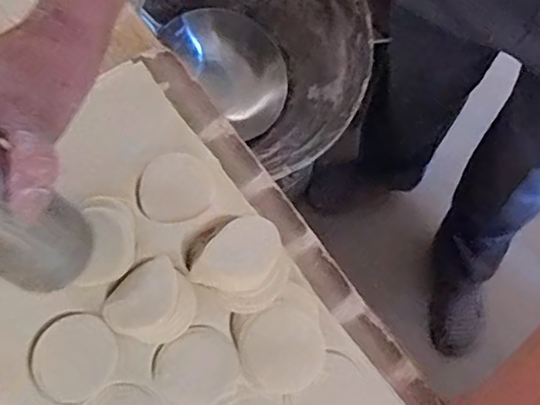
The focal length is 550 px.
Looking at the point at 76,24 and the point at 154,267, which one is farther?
the point at 154,267

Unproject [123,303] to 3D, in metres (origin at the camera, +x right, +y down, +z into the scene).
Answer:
(-0.115, 0.079, 0.432)

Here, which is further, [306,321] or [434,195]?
[434,195]

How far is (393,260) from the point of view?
127.8cm

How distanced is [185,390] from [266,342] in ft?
0.234

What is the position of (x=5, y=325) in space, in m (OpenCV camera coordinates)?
(-0.209, 0.098, 0.435)

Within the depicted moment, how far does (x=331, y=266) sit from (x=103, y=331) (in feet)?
0.659

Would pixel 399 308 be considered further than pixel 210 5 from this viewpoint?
Yes

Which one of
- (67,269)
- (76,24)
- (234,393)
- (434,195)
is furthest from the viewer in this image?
(434,195)

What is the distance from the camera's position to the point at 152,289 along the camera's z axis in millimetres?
432

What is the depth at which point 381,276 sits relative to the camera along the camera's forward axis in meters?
1.280

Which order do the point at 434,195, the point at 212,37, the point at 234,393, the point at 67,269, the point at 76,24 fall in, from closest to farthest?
the point at 76,24 → the point at 67,269 → the point at 234,393 → the point at 212,37 → the point at 434,195

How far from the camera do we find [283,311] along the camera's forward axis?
1.425 ft

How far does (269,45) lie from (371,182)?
0.418 m

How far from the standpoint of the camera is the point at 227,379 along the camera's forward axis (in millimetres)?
420

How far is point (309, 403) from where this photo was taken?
16.61 inches

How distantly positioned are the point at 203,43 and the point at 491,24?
1.773 feet

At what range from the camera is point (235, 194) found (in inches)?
18.54

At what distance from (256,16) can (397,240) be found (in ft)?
1.960

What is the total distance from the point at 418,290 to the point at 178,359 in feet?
3.041

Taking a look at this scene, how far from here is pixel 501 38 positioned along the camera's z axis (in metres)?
0.621

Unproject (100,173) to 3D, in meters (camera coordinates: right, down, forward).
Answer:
(-0.146, -0.025, 0.471)

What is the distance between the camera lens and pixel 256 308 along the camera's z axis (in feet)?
1.406
